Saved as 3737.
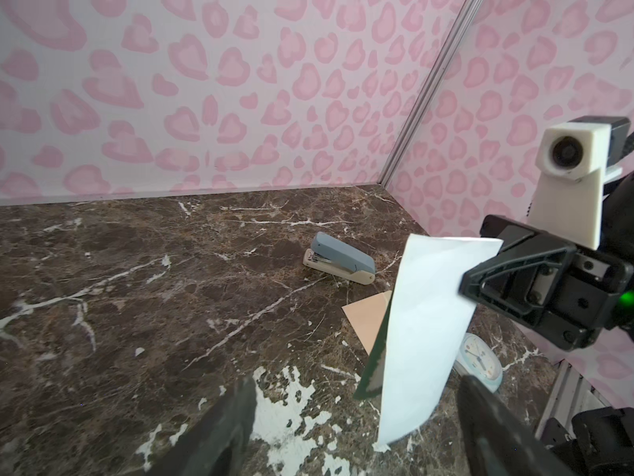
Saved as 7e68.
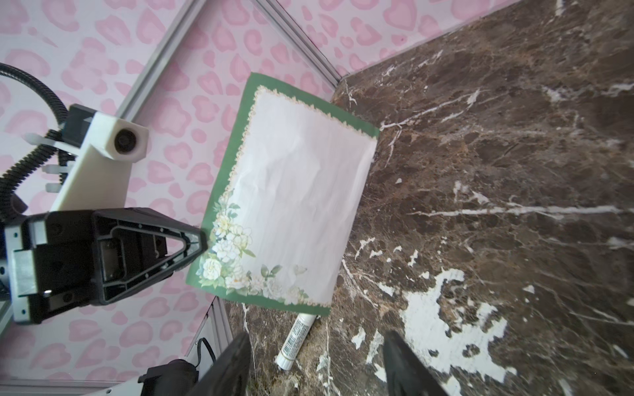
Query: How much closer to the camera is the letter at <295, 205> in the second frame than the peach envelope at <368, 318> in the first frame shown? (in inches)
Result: 12.9 inches
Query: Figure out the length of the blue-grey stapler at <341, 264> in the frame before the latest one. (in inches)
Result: 5.7 inches
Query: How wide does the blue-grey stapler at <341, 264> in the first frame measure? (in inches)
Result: 2.6 inches
